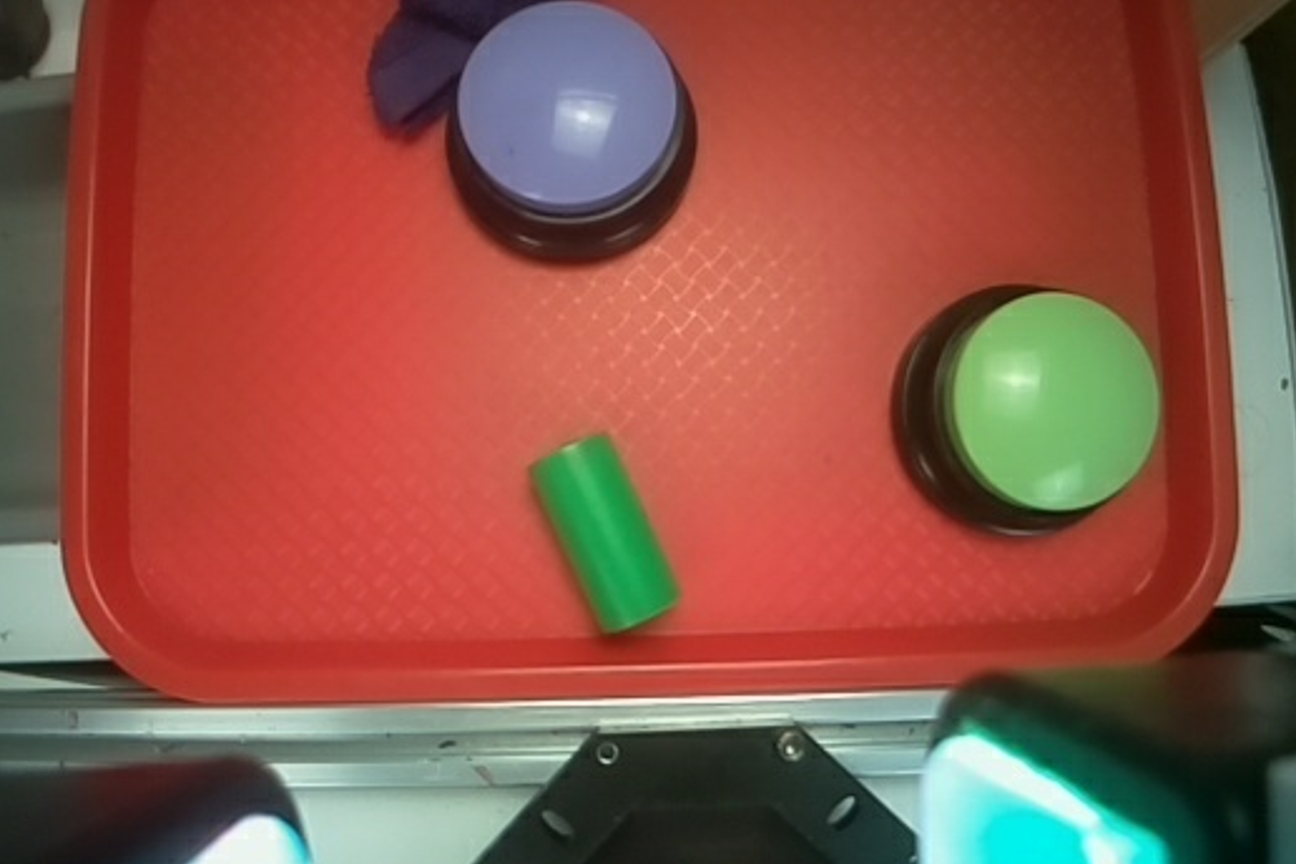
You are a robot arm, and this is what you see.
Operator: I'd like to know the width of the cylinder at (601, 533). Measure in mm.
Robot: 30
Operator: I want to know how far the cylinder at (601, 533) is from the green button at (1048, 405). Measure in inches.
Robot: 6.0
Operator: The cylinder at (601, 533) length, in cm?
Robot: 6.3
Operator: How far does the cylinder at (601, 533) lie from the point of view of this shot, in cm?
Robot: 26.9
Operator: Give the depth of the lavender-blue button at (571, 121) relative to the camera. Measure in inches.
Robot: 10.1
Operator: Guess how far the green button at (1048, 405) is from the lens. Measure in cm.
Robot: 26.5
